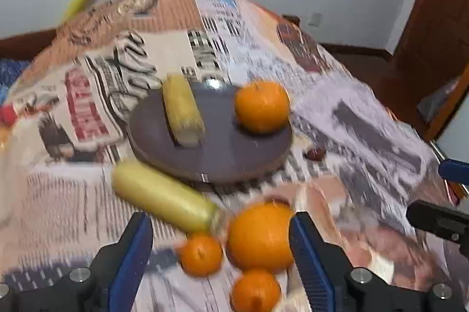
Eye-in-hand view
Which piece, left or right, would the orange at pixel <262, 107> land in if the picture were sliced top to bottom at a point between the orange at pixel <262, 107> and the corn cob at pixel <181, 115>?
Answer:
right
Seen from the camera, in which direction would pushing the orange at pixel <262, 107> sideways never bring it nearer to the corn cob at pixel <181, 115>: left or right?
Answer:
right
